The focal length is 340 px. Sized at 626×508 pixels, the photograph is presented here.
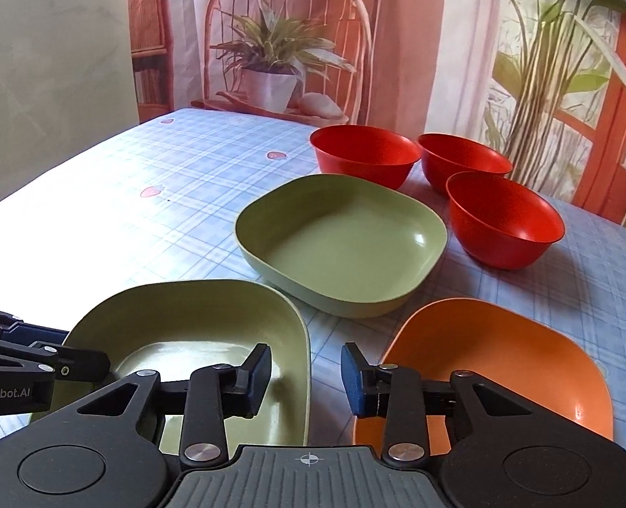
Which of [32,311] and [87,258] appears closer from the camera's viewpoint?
[32,311]

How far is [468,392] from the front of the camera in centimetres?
7.6

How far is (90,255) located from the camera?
26.9cm

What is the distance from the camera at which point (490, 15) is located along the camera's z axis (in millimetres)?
393

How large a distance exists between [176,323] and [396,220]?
20.4cm

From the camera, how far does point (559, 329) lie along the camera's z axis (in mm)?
224

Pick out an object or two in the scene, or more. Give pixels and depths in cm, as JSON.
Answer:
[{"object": "blue plaid table", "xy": [181, 204], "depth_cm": 33.7}, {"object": "orange rounded-square plate", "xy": [502, 354], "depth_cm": 19.8}]

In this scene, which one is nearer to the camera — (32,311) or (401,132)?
(32,311)

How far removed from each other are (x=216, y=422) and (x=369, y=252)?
23.2 centimetres

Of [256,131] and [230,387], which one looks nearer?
[230,387]

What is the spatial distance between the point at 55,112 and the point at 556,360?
4.366 feet

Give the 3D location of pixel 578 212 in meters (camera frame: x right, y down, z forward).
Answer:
(0.392, -0.066, 0.399)

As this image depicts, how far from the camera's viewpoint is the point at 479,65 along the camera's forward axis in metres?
0.453

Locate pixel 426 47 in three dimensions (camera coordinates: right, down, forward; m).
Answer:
(0.188, -0.346, 0.481)

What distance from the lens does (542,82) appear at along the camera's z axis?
40.4 cm

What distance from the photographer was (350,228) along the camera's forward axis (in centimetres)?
31.0

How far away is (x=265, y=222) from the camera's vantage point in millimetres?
284

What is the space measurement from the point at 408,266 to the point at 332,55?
1.590 feet
